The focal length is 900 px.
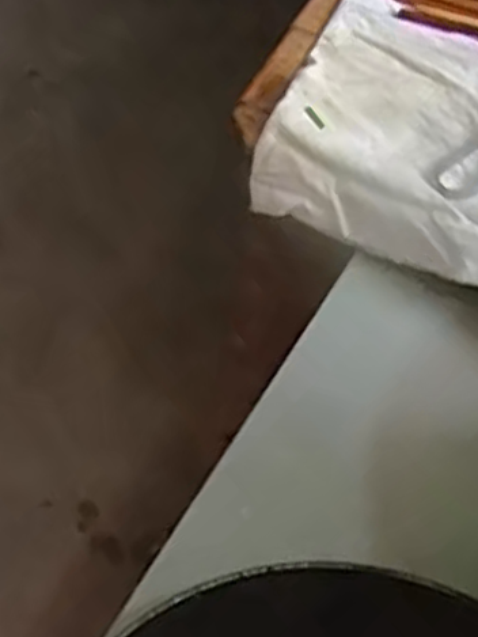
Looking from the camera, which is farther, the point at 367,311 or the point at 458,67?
the point at 458,67

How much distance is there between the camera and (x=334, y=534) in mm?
562

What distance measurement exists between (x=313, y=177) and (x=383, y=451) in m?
0.189

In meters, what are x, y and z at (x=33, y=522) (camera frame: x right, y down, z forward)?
(-0.254, 0.247, 1.120)

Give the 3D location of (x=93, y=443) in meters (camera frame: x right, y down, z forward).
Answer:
(-0.190, 0.159, 1.175)

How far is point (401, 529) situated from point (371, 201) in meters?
0.208

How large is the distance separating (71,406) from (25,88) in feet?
2.030

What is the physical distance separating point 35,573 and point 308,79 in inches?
28.42

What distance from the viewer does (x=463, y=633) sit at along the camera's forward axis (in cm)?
48.5

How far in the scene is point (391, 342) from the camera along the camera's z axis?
1.967 ft

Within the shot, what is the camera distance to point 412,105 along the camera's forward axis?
655 millimetres

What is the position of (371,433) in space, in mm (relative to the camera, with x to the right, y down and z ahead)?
(81, 69, 579)

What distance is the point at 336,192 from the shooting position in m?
0.622

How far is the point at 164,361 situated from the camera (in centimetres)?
121.5

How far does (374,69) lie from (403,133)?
70mm

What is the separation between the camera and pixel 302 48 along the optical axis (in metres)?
0.688

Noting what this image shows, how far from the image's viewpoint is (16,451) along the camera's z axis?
3.851ft

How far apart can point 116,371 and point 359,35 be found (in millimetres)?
654

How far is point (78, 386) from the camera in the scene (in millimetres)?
1216
